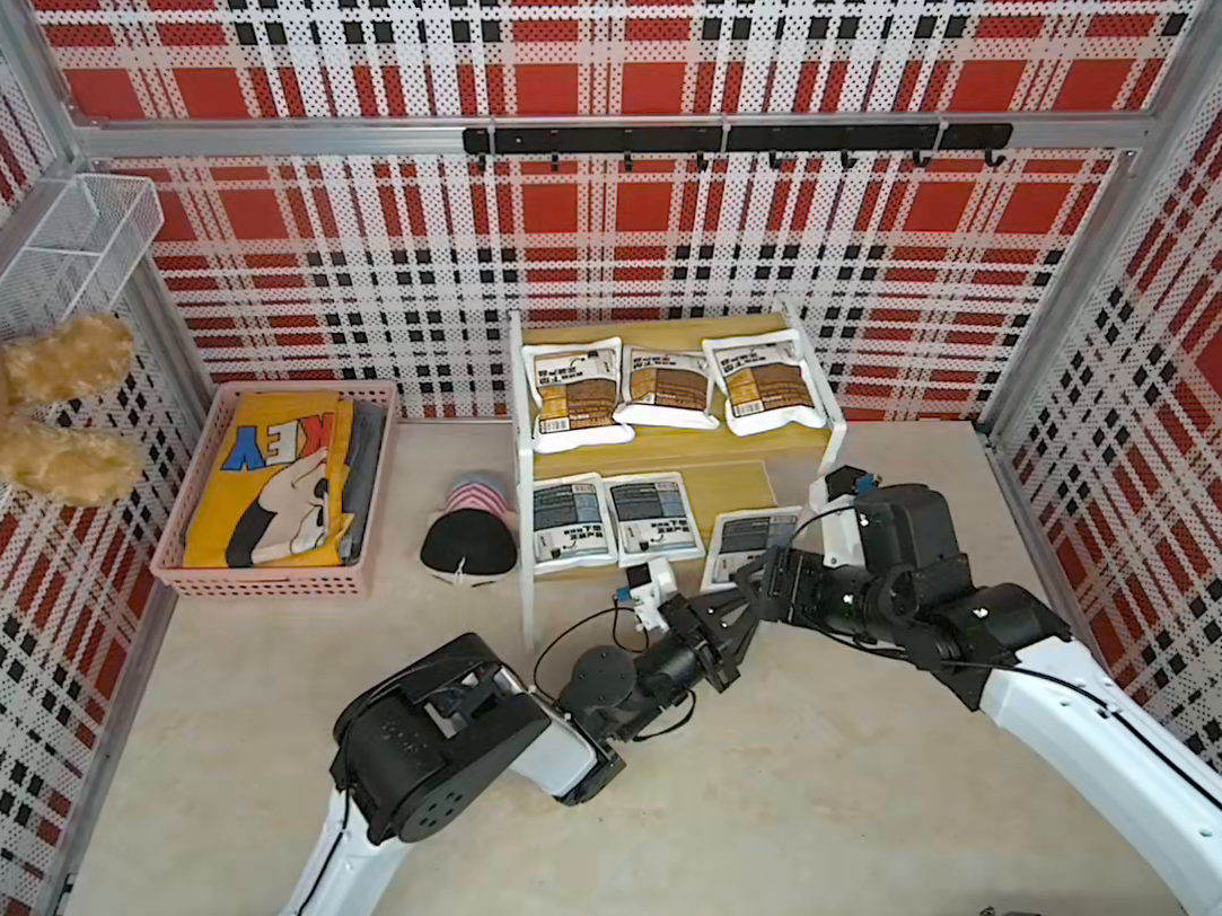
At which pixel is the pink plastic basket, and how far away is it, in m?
(278, 494), 1.063 m
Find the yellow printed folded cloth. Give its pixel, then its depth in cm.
(274, 492), 106.3 cm
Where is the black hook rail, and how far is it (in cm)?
(770, 140), 92.8 cm
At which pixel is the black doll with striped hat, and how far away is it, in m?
(471, 544), 0.999 m
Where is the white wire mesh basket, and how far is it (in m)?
(81, 252), 0.793 m
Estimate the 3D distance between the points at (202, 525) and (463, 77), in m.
0.625
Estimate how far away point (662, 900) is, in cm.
82.3
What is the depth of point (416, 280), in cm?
110.0
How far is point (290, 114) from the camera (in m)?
0.911
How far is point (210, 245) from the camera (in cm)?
104.5
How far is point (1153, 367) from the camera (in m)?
0.950
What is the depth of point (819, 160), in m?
0.972
